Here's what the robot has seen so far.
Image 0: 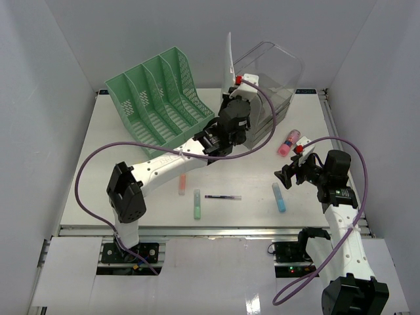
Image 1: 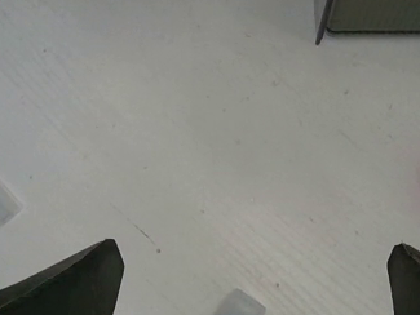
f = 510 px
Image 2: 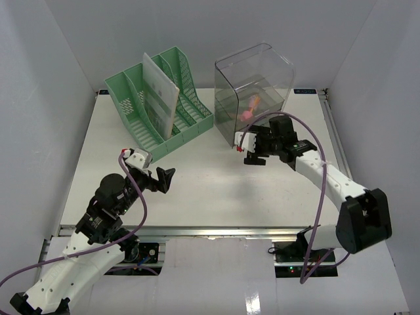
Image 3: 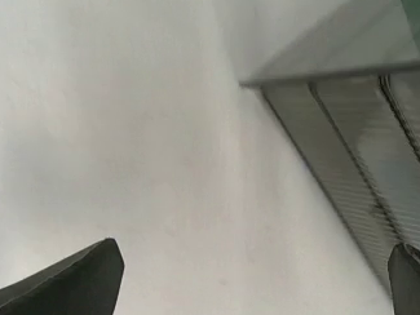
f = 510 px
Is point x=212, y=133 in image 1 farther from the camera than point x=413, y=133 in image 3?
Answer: Yes.
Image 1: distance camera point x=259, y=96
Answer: Approx. 332 millimeters.
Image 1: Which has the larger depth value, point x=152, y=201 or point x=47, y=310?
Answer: Point x=152, y=201.
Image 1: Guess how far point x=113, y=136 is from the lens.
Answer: Approx. 326 millimeters.
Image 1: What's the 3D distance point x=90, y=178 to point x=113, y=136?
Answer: Approx. 30 millimeters.
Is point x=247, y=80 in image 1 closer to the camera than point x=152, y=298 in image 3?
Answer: No.
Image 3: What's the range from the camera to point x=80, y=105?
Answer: Approx. 266 millimeters.
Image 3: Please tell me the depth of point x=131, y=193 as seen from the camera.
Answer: Approx. 279 millimeters.
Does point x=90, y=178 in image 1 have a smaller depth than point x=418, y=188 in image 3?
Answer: No.
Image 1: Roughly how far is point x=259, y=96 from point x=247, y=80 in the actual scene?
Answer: Approx. 13 millimeters.
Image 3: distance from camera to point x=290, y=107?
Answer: Approx. 286 millimeters.
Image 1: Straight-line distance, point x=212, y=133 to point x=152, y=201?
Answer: Approx. 57 millimeters.
